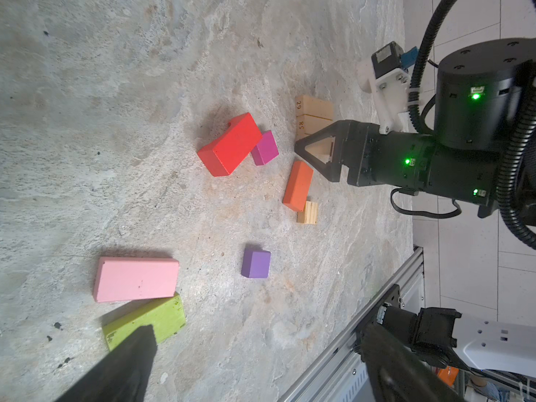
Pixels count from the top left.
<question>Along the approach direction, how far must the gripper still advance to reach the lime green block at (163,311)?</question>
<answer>About 8.7 cm.</answer>
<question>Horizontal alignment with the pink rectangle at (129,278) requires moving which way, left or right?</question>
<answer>Left.</answer>
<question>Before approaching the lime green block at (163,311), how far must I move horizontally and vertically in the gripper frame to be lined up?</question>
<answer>8.1 cm to the left and 8.8 cm down.</answer>
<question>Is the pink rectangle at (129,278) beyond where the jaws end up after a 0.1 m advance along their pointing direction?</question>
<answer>No.</answer>
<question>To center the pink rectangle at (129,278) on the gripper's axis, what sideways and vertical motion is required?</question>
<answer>10.0 cm to the left and 5.1 cm down.</answer>
